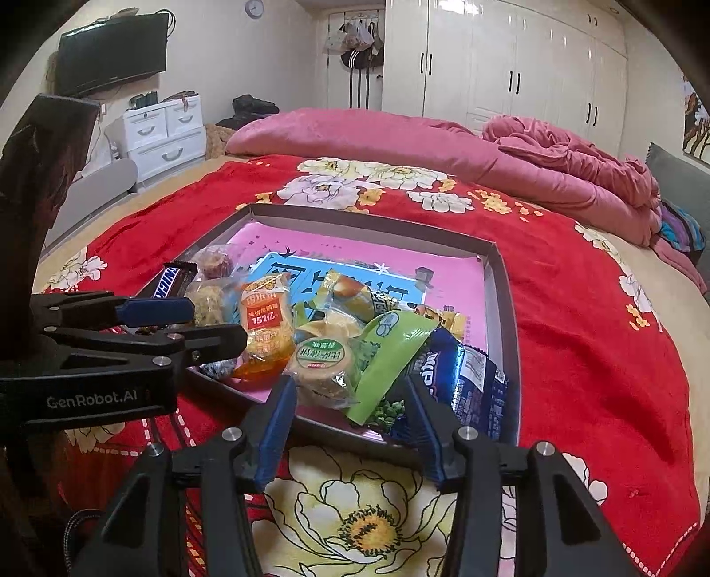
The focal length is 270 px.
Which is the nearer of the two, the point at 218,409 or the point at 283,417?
the point at 283,417

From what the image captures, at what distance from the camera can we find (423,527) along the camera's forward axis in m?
0.104

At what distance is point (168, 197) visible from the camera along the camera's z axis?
1.384 feet

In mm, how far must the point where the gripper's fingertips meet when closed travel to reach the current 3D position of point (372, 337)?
48

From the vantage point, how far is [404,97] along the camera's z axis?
6.266 feet

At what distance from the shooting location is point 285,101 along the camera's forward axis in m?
2.173

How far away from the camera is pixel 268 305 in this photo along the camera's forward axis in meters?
0.185

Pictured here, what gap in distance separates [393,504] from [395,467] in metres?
0.022

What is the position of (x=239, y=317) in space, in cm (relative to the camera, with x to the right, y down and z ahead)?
(-8.0, 0.5, 18.3)

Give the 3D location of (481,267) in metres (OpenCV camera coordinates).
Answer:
(0.132, -0.044, 0.254)

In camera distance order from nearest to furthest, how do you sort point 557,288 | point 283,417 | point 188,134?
point 283,417, point 557,288, point 188,134

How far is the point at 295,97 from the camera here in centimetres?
227.1

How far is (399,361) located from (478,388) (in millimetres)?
48

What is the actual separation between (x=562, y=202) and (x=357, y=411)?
0.700 m

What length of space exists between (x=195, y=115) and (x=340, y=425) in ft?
5.969

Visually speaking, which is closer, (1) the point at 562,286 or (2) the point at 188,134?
(1) the point at 562,286

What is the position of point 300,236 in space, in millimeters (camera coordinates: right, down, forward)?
(-60, -87, 305)

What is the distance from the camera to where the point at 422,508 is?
0.373 feet

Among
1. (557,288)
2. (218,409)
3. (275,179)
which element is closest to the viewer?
(218,409)

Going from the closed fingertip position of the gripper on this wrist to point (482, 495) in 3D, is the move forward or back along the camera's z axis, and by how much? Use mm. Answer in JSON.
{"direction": "back", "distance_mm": 81}

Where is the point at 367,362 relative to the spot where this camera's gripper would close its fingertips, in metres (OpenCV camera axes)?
(0.008, -0.006, 0.029)

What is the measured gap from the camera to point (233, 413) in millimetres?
152

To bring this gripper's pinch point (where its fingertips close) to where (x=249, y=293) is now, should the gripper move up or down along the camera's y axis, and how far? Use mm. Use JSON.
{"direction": "up", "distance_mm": 50}

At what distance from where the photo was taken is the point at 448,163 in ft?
1.705

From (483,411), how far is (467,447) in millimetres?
63

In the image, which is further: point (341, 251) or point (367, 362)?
point (341, 251)

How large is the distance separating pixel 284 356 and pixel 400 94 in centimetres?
270.6
